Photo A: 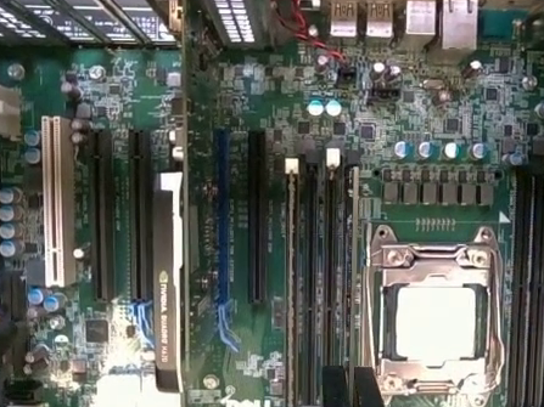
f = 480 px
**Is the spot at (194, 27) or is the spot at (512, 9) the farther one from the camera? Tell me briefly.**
The spot at (512, 9) is more distant.

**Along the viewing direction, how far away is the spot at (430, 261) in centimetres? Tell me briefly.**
Somewhere near 24.8 centimetres.

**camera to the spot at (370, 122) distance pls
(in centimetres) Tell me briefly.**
About 25.4 centimetres from the camera.

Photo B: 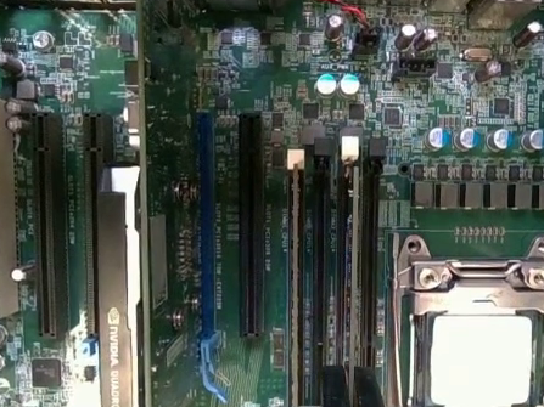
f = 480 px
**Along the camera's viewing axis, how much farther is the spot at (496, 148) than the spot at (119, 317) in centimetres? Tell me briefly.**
About 5.9 centimetres.

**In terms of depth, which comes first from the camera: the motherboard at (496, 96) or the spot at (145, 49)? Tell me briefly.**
The closer one is the spot at (145, 49).

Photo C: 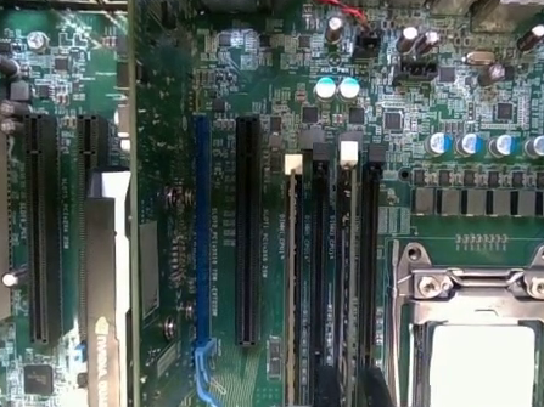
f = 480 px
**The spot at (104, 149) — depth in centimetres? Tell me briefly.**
Approximately 19.6 centimetres.

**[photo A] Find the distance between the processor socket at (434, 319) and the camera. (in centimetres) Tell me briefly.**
About 24.6 centimetres.

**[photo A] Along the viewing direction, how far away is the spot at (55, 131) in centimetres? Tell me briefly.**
Close to 24.7 centimetres.

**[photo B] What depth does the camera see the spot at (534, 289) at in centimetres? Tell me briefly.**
Maybe 18.9 centimetres.

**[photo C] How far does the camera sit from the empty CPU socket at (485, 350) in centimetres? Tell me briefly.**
The empty CPU socket at (485, 350) sits about 18.3 centimetres away.

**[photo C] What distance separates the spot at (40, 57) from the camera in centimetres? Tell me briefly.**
20.1 centimetres, roughly.

